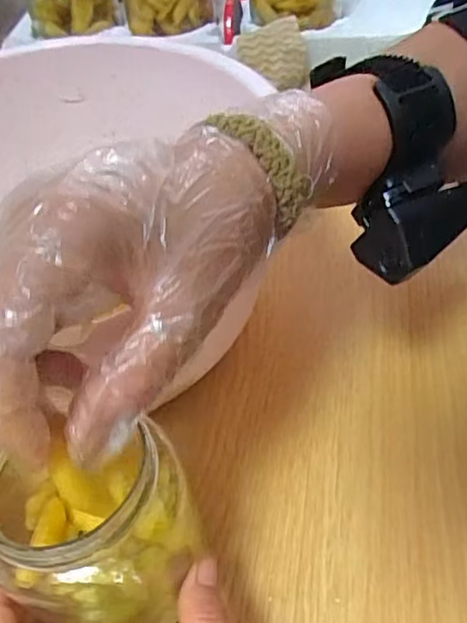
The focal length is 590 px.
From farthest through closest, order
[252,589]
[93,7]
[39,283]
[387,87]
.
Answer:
[93,7] > [252,589] > [387,87] > [39,283]

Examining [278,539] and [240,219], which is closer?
[240,219]

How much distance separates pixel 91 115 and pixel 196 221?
324 millimetres

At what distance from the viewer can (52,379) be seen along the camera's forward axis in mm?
213

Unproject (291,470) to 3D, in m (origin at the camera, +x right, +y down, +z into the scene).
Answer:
(0.033, 0.091, 0.335)

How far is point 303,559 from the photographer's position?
301 millimetres

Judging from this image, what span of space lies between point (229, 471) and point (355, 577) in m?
0.088

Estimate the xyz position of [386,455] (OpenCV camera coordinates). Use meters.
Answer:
(0.087, 0.082, 0.334)

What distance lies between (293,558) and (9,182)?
36.4 centimetres

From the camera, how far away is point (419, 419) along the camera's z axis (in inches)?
13.74

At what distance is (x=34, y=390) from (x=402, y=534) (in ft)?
0.704

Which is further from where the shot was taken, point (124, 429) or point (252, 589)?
point (252, 589)

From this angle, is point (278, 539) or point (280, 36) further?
point (280, 36)

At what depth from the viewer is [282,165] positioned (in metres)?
0.219

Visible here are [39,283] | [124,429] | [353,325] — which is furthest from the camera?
[353,325]

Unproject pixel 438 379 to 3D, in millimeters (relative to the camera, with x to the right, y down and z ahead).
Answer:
(128, 42, 367)

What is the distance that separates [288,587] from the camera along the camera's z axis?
291 mm

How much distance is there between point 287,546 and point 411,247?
0.541 feet

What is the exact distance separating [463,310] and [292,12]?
11.86 inches

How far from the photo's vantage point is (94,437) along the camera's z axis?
0.192 m

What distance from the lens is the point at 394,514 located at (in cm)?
31.0

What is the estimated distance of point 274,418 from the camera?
357mm

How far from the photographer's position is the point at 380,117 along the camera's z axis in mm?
251
